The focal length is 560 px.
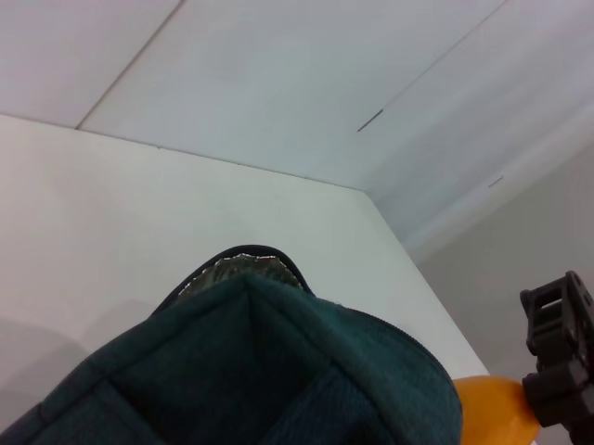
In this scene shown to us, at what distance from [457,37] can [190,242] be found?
39.7 cm

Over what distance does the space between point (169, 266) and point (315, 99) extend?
0.883ft

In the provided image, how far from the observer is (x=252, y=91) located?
0.56 metres

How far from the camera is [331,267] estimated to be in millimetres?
703

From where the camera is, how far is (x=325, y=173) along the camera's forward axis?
0.82 meters

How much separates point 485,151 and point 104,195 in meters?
0.84

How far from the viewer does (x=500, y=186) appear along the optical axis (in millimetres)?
1433

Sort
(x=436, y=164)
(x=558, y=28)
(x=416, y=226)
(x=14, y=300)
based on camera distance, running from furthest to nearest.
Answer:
(x=416, y=226)
(x=436, y=164)
(x=558, y=28)
(x=14, y=300)

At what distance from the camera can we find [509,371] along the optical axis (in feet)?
5.49

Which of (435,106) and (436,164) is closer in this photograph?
(435,106)

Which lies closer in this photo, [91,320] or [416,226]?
[91,320]

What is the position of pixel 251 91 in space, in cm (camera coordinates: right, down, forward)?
(-3.9, -13.2, 55.8)

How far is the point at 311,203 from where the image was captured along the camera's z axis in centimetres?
77.9

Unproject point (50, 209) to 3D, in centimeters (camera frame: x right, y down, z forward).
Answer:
(-17.2, -1.2, 40.8)

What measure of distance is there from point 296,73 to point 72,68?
0.22 m

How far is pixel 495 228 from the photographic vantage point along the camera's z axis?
1.67m

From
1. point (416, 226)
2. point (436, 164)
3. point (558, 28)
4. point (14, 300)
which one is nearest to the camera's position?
point (14, 300)

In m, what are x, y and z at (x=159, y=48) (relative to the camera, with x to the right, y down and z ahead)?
(-0.104, -0.140, 0.450)

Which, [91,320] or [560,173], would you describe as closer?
[91,320]

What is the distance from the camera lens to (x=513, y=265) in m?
1.66

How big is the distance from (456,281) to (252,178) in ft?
3.94

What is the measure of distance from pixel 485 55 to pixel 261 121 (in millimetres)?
328

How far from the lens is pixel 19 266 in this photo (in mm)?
358
